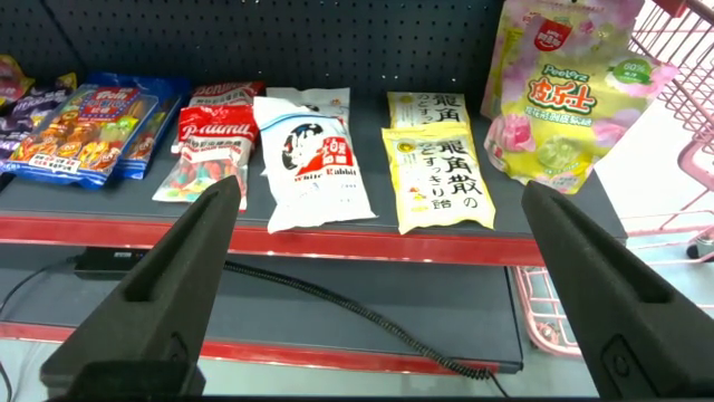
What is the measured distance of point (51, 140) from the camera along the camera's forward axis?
51.1 centimetres

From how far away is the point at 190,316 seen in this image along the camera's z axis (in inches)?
3.58

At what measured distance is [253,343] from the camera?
2.406ft

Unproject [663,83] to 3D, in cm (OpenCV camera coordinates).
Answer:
(30.8, -13.2, 37.7)

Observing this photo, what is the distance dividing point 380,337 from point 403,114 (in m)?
0.434

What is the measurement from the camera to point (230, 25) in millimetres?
549

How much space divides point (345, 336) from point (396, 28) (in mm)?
558

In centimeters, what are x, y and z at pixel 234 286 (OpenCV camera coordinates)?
(-26.5, 15.8, 79.6)

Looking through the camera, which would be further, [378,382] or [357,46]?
[378,382]

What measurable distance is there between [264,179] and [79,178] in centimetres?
23.5

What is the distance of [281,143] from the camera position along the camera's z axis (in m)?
0.476

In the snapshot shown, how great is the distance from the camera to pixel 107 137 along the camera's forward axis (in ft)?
1.682

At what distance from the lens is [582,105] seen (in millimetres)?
417

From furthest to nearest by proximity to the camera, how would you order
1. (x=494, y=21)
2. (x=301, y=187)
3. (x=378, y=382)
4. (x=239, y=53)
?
(x=378, y=382)
(x=239, y=53)
(x=494, y=21)
(x=301, y=187)

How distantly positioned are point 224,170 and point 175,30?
0.255m

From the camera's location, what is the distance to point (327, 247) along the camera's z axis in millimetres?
459

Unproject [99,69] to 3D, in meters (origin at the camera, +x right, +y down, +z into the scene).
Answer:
(-0.441, -0.244, 0.627)

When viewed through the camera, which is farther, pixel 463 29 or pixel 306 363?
pixel 306 363

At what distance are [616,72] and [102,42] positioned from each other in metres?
0.723

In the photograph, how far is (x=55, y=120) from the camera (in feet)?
1.756

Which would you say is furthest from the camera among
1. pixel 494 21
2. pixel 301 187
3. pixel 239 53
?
pixel 239 53

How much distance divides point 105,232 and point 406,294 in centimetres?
54.8

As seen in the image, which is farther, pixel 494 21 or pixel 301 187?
pixel 494 21
